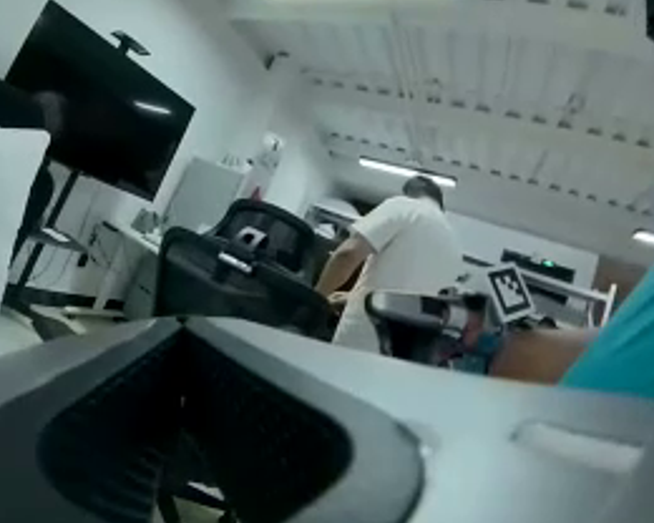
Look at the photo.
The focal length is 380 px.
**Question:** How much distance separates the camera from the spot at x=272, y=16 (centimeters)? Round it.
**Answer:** 258 cm

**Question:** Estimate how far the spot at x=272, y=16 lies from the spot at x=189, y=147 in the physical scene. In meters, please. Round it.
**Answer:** 1.31 m

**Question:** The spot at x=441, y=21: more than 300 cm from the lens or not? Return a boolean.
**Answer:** false

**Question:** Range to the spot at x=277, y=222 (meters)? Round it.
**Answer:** 1.10 m

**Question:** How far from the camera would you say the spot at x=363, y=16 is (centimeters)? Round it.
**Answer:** 236 cm

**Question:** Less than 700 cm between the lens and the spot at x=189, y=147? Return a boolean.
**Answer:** true

